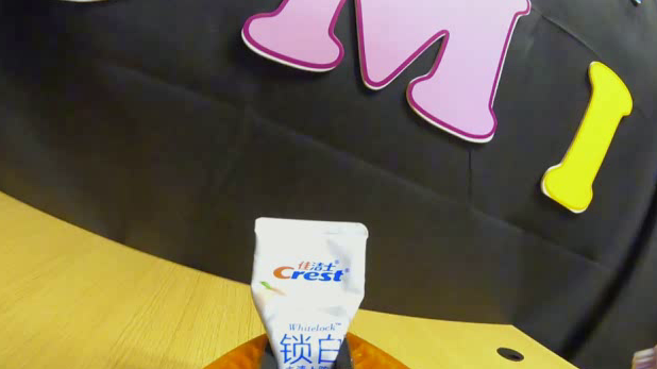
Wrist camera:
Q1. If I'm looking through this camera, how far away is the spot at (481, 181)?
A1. Roughly 45.2cm

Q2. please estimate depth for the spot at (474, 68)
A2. Roughly 39.9cm

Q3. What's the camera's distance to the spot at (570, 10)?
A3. Roughly 42.1cm

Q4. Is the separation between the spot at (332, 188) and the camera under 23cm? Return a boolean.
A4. False

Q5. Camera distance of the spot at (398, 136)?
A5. Roughly 40.8cm

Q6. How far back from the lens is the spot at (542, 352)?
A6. Roughly 46.9cm

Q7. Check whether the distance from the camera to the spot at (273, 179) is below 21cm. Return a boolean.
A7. False

